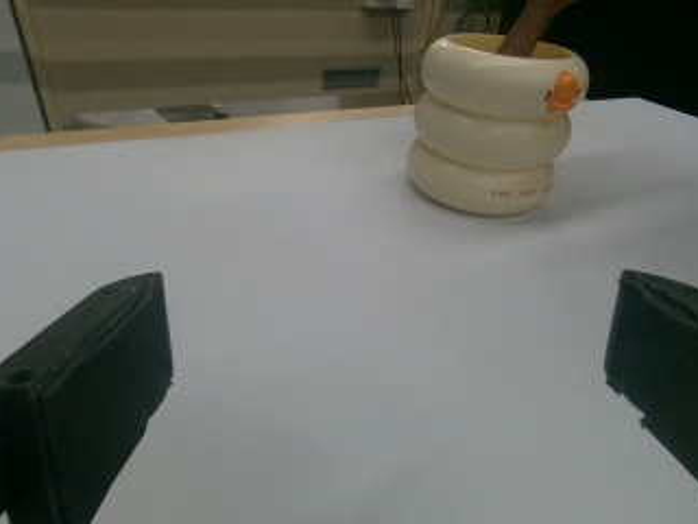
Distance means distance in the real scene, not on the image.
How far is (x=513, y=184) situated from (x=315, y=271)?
0.144 metres

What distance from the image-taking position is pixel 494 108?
277mm

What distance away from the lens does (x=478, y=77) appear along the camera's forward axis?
0.896 feet

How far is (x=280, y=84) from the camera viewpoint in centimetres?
146.5

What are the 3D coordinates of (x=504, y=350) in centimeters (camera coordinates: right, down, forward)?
(7.0, 4.0, 21.5)

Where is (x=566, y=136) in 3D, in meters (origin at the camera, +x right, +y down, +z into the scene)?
(0.137, -0.079, 0.301)

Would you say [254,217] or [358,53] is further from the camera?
[358,53]

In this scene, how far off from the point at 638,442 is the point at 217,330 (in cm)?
17.4

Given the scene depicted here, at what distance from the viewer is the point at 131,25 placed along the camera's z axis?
1.195 m

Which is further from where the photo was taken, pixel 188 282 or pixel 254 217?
pixel 254 217

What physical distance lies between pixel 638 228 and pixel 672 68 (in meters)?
0.821

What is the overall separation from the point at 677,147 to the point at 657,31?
66.9 cm

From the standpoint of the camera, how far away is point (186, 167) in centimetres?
34.8

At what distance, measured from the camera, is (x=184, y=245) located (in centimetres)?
26.2

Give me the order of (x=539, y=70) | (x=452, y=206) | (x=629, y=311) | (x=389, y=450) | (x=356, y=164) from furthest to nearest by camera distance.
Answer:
(x=356, y=164) → (x=452, y=206) → (x=539, y=70) → (x=389, y=450) → (x=629, y=311)

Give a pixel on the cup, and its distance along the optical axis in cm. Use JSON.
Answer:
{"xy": [496, 121], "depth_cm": 28.5}

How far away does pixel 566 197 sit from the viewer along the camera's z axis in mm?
355

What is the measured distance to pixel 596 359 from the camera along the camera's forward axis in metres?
0.215
